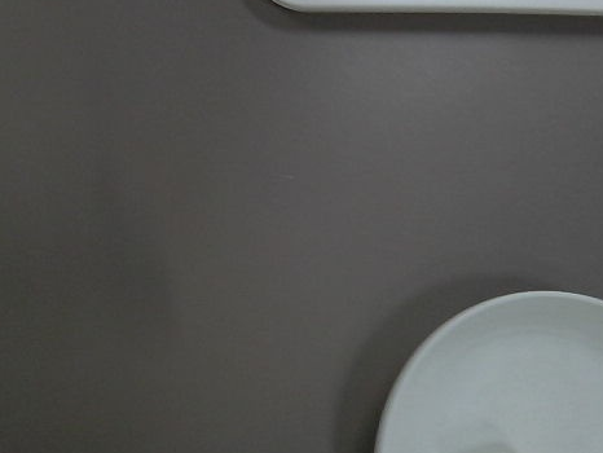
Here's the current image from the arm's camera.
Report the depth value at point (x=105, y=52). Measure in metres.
0.348 metres
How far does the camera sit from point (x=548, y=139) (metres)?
0.363 metres
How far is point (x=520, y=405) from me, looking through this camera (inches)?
12.7 inches
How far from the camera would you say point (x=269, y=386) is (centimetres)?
31.7 centimetres
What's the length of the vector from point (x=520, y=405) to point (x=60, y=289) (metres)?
0.255 metres
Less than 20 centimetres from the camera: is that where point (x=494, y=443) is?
no
